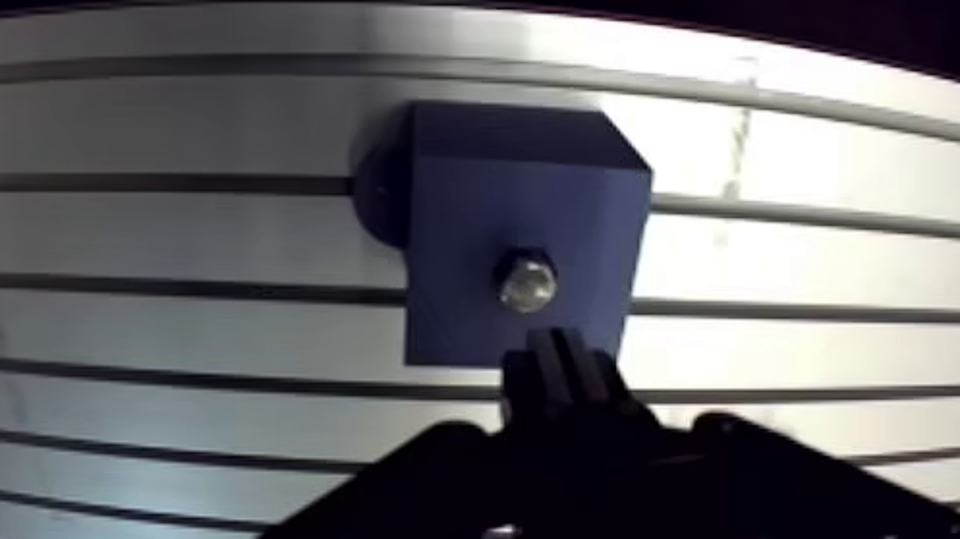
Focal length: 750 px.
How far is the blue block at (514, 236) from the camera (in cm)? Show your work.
Actual size ~ 7.3 cm
Opposite edges: (410, 233), (640, 240)
Apparent size = sqrt((640 - 410)**2 + (240 - 233)**2) = 230 px
Depth = focal length * actual size / apparent size = 750 * 7.3 / 230 = 23.8 cm
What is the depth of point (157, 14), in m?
0.261
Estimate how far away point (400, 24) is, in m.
0.265
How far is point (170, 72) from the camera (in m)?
0.275
